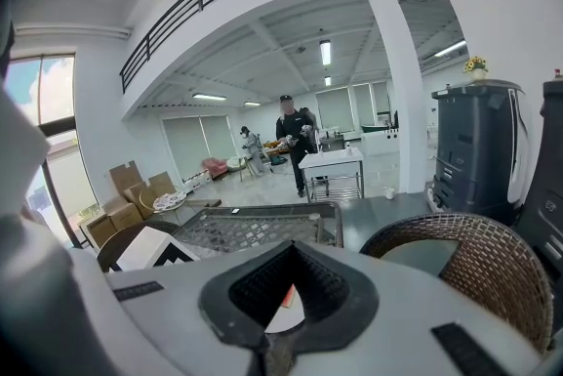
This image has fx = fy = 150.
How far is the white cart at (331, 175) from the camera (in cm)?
160.7
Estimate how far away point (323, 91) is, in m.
5.12
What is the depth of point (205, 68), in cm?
229.2
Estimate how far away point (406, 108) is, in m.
1.10
